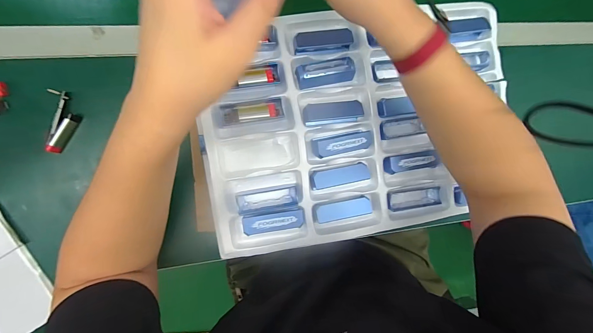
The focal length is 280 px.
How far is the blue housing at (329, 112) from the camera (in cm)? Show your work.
Edge pixels: (302, 115), (363, 109)
True span: about 8.2 cm
Span in pixels = sqrt((363 - 302)^2 + (115 - 109)^2) = 61 px
Depth = focal length * true span / span in pixels = 280 * 8.2 / 61 = 37.6 cm
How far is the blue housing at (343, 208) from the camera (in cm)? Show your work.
Edge pixels: (316, 215), (371, 204)
True span: about 7.8 cm
Span in pixels = sqrt((371 - 316)^2 + (215 - 204)^2) = 56 px
Depth = focal length * true span / span in pixels = 280 * 7.8 / 56 = 39.0 cm
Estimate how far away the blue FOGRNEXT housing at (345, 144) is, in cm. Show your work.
Edge pixels: (312, 150), (372, 138)
True span: about 8.3 cm
Span in pixels = sqrt((372 - 312)^2 + (150 - 138)^2) = 61 px
Depth = focal length * true span / span in pixels = 280 * 8.3 / 61 = 38.1 cm
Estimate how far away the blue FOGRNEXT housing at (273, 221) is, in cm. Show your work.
Edge pixels: (242, 227), (303, 217)
True span: about 8.2 cm
Span in pixels = sqrt((303 - 242)^2 + (227 - 217)^2) = 62 px
Depth = focal length * true span / span in pixels = 280 * 8.2 / 62 = 37.0 cm
